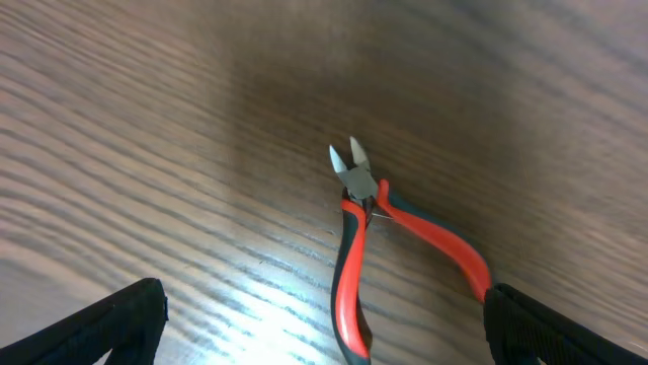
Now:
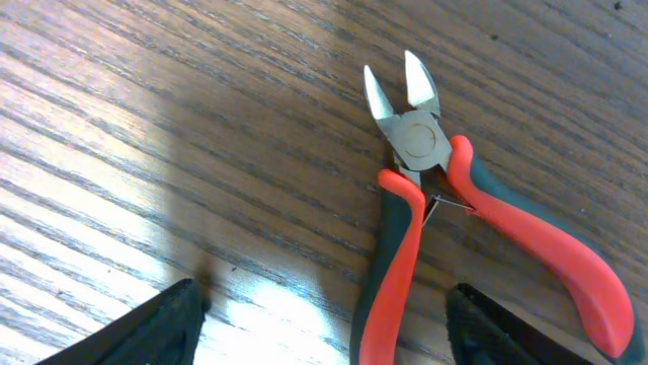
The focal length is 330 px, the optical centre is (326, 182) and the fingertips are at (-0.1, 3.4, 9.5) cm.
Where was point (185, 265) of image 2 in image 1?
[232, 261]
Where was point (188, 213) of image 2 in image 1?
[234, 230]
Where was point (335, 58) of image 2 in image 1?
[314, 140]
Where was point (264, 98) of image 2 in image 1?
[276, 164]
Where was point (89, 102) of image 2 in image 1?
[181, 170]
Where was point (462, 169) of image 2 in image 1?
[383, 197]
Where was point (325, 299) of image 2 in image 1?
[315, 279]
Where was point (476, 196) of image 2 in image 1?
[394, 212]
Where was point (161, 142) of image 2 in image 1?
[221, 190]
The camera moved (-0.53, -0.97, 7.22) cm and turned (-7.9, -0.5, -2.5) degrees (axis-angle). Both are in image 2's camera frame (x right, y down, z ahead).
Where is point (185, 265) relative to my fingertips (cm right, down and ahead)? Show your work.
Match in image 1: (232, 261)
Lens distortion: small
Without the rotation = (232, 261) rotated by (7.9, 0.5, 2.5) degrees = (235, 210)
Parallax in y = 210 − 265 = -55 px
Pixels from centre = 210 − 182 = 28 px
Depth = (focal length × move down − pixels from centre × move ahead) / parallax = (330 × (-0.97) − 28 × 7.22) / (-55) = (-320.1 − 202.16) / (-55) = -522.26 / (-55) = 9.5 cm
Right of the camera = (x − centre x) × depth / focal length = (185 − 326) × 9.5 / 330 = -4.1 cm
Down from the camera = (y − centre y) × depth / focal length = (265 − 182) × 9.5 / 330 = 2.4 cm
Offset = (right, down, depth) − fingertips = (-4.1, 2.4, 9.5) − (-0.1, 3.4, 9.5) = (-4.0, -1.0, 0.0) cm
If I closed now, would that point be between the fingertips? maybe
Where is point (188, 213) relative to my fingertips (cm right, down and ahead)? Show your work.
Match in image 1: (234, 230)
Lens distortion: small
Without the rotation = (234, 230) rotated by (7.9, 0.5, 2.5) degrees = (237, 180)
Parallax in x = 237 − 188 = 49 px
Pixels from centre = 237 − 326 = -89 px
Depth = (focal length × move right − pixels from centre × move ahead) / parallax = (330 × (-0.53) − (-89) × 7.22) / 49 = (-174.9 − (-642.58)) / 49 = 467.68 / 49 = 9.5 cm
Right of the camera = (x − centre x) × depth / focal length = (188 − 326) × 9.5 / 330 = -4.0 cm
Down from the camera = (y − centre y) × depth / focal length = (213 − 182) × 9.5 / 330 = 0.9 cm
Offset = (right, down, depth) − fingertips = (-4.0, 0.9, 9.5) − (-0.1, 3.4, 9.5) = (-3.9, -2.5, 0.0) cm
If I closed now, would that point be between the fingertips? no
